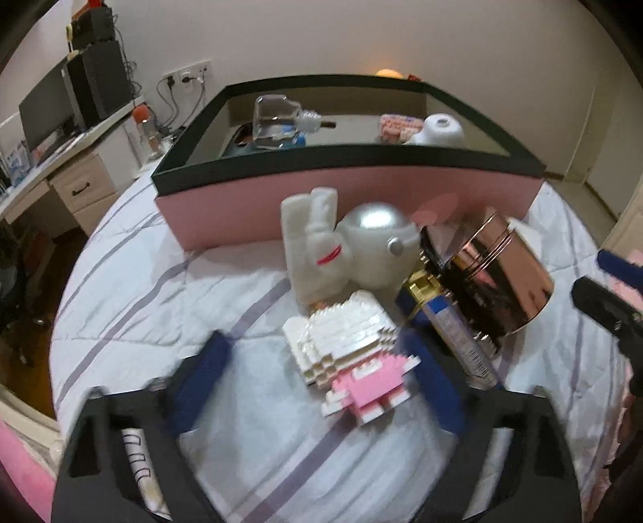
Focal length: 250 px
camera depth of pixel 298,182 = 11.9 cm
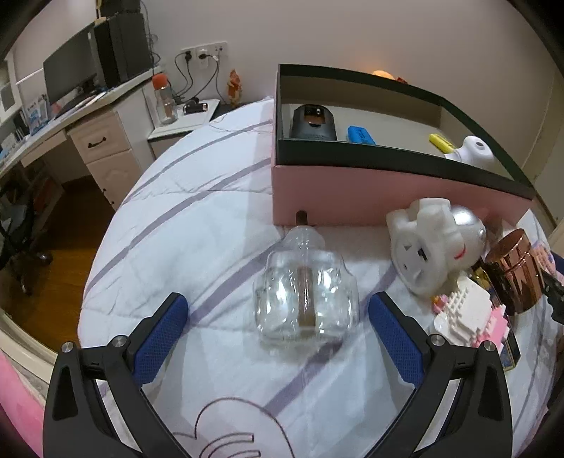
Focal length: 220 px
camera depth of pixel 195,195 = 14.8 cm
